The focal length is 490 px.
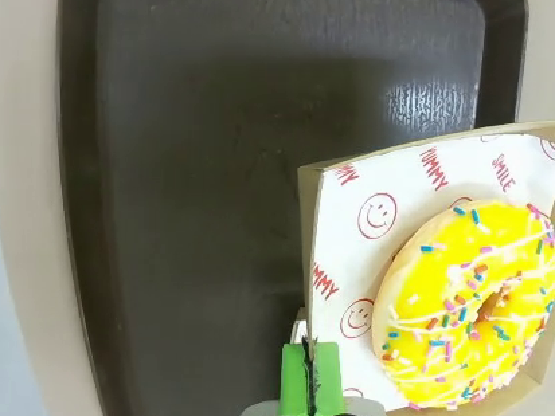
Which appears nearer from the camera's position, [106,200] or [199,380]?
[106,200]

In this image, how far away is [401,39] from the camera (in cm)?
29.3

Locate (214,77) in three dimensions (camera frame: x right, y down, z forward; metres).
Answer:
(-0.040, -0.081, 0.295)

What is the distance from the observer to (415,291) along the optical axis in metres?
0.162

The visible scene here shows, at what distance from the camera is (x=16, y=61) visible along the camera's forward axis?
0.283 metres

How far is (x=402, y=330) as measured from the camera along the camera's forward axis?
166 millimetres

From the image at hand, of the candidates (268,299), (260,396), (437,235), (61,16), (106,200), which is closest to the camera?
(437,235)

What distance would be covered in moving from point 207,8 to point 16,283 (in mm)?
242

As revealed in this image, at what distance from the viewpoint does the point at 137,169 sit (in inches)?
12.22

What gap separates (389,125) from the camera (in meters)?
0.310

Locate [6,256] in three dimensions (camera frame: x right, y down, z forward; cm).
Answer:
(-20.5, 3.5, 32.7)

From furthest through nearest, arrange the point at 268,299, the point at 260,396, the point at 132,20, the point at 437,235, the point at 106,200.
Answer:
the point at 260,396
the point at 268,299
the point at 106,200
the point at 132,20
the point at 437,235

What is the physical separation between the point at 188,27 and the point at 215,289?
178 millimetres

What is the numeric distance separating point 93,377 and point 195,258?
0.130 meters

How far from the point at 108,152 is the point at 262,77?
0.111m

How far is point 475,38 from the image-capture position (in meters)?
0.294

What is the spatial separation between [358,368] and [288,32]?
20.4cm

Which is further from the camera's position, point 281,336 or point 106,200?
point 281,336

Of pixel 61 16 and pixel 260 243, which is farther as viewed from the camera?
pixel 260 243

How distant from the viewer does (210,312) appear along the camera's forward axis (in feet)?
1.136

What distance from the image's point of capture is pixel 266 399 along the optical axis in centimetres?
37.6

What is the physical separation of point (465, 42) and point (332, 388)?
261 millimetres

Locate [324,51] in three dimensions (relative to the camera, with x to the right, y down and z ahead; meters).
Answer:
(0.028, -0.098, 0.294)
